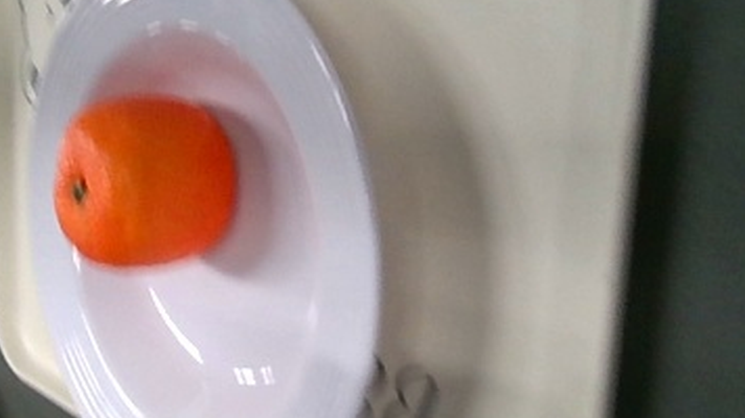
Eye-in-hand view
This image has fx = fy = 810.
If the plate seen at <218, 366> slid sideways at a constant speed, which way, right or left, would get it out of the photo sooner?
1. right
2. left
2

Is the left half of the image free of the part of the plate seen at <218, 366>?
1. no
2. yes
1

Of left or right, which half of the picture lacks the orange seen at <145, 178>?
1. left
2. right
2

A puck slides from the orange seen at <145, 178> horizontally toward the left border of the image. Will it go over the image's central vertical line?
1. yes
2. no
2

